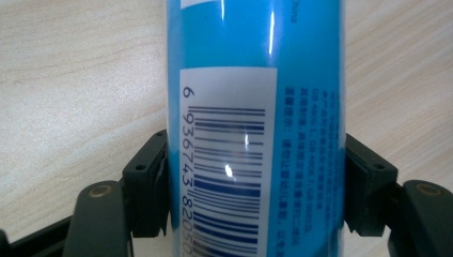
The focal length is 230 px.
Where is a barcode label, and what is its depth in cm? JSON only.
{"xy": [227, 107], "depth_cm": 5.7}
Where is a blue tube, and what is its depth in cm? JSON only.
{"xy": [256, 134], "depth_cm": 5.7}
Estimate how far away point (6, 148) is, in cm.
9.3
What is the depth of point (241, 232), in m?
0.06
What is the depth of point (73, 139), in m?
0.10
